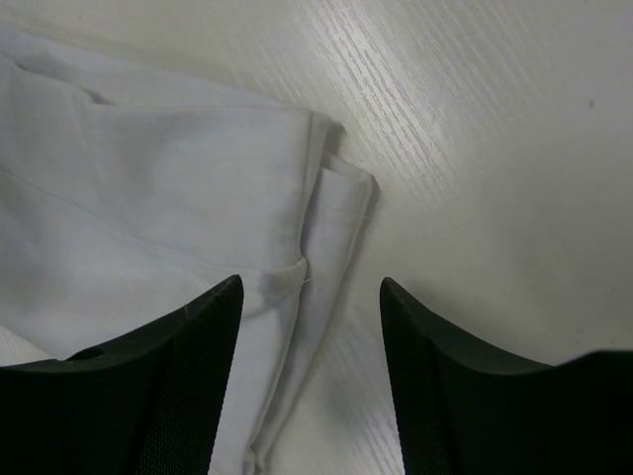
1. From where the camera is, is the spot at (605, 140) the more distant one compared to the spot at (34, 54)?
Nope
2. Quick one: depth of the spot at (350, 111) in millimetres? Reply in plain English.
161 millimeters, roughly.
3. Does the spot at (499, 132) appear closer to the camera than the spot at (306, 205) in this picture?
Yep
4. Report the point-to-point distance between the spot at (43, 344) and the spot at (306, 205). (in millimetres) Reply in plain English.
Around 209 millimeters.
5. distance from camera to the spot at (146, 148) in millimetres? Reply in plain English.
It's roughly 195 millimeters from the lens.
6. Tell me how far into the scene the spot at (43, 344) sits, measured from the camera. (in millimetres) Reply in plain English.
Around 248 millimeters.
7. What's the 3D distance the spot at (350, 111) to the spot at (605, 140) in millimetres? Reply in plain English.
~92 millimeters
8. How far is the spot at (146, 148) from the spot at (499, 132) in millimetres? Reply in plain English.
Looks like 164 millimeters.
